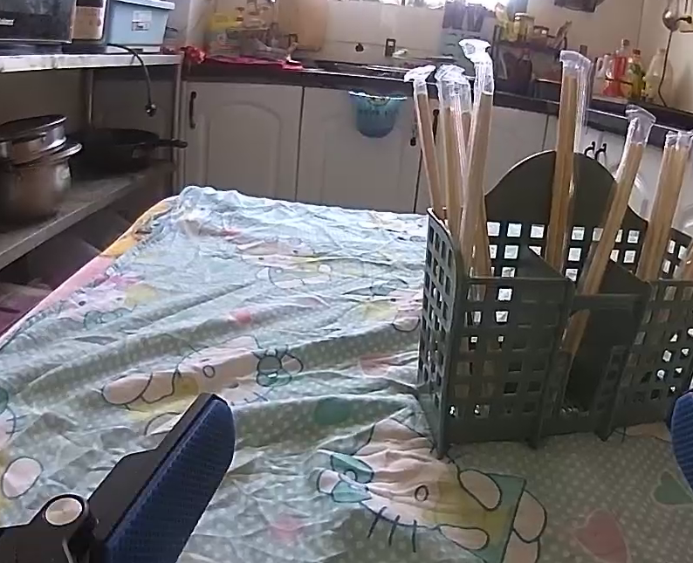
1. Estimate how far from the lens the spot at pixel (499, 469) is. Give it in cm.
27.0 cm.
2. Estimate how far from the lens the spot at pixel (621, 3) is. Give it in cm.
190.6 cm.
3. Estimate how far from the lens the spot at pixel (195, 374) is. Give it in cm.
33.7 cm.
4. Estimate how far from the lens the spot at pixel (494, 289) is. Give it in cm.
25.3 cm.
